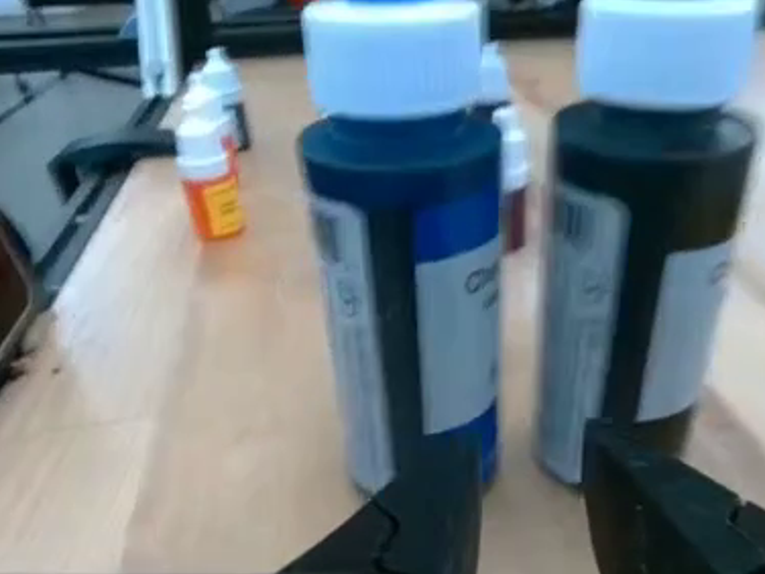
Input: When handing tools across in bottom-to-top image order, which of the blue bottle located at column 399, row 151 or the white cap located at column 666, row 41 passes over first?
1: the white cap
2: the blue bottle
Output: 2
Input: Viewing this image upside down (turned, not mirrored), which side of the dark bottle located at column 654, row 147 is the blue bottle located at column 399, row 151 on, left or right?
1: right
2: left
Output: 1
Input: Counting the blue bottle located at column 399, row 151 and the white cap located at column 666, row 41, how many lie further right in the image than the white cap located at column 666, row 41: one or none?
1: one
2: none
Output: 2
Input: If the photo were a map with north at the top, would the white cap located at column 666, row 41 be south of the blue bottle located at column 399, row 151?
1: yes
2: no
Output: 2
